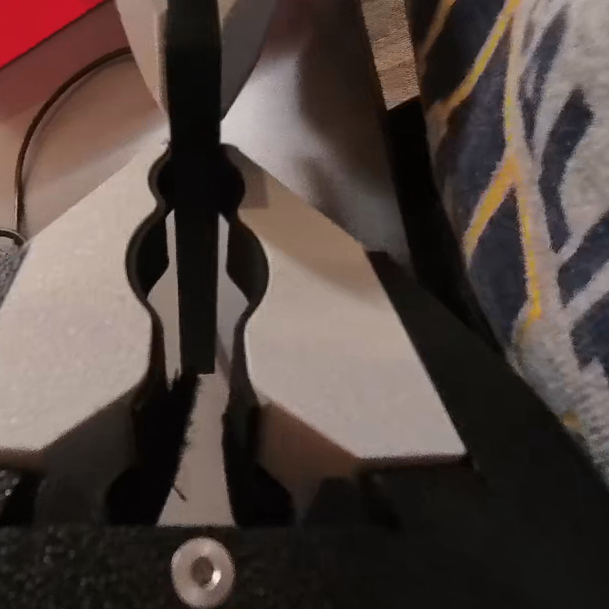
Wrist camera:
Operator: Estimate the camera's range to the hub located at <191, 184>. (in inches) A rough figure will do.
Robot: 5 inches
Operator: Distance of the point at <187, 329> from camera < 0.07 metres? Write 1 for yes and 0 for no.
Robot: 0
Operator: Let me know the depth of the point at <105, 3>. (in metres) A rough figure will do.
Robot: 0.33 metres
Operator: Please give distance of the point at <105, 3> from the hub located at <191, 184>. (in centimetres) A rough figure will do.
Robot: 31 centimetres
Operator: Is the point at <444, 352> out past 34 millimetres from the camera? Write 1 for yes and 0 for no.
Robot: 1
